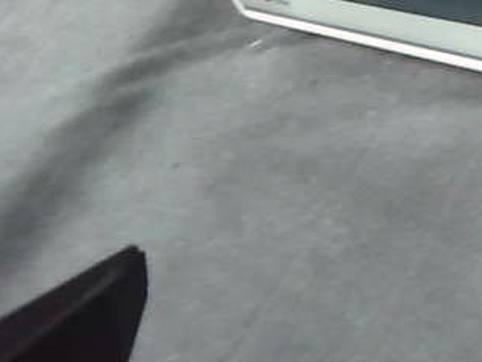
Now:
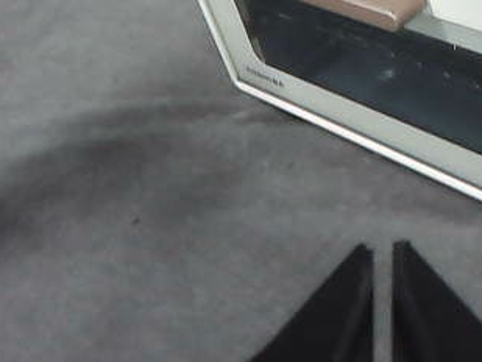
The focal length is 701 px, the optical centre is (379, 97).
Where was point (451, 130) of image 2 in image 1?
[463, 10]
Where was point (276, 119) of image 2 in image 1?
[292, 40]
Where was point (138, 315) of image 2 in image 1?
[195, 252]
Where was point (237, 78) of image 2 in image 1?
[244, 7]
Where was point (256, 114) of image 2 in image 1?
[271, 40]
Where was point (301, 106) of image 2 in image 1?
[313, 21]
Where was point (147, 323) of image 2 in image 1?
[206, 257]
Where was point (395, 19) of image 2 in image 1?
out of view
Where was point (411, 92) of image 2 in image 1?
out of view
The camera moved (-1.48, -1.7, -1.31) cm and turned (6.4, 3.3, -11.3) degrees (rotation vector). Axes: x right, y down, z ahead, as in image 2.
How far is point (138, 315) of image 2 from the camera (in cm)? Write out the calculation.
In image 1: (195, 252)
Lens distortion: small
With the camera's turn undone = (195, 252) rotated by (-6.4, -3.3, 11.3) degrees = (109, 294)
Shift in x = 109 - 138 = -29 px
Pixels from centre = 109 - 379 = -270 px
Depth = (focal length × move right - pixels from centre × move ahead) / shift = (701 × (-1.48) - (-270) × (-1.31)) / (-29) = (-1037.48 - 353.7) / (-29) = -1391.18 / (-29) = 48.0 cm
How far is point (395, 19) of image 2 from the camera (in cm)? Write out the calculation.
In image 1: out of view, so can't triangulate
Depth by eye ≈ 35.6 cm
